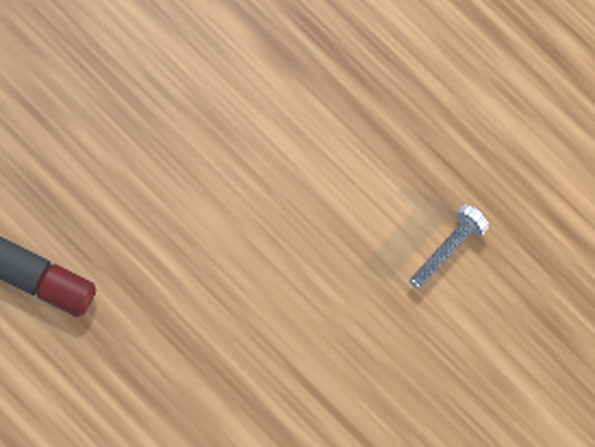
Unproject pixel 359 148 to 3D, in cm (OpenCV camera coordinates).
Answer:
(1.3, -1.6, 25.7)

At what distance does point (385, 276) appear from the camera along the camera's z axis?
251 millimetres

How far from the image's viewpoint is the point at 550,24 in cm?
27.1

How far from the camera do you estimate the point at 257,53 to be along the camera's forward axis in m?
0.259

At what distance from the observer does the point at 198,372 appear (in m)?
0.240

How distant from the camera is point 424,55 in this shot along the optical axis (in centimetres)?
26.5

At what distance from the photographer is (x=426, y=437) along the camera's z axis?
24.4 centimetres

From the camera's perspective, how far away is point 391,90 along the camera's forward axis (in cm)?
26.1

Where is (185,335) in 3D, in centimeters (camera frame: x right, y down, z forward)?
(-2.3, 2.3, 24.2)

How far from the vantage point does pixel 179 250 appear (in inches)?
9.67
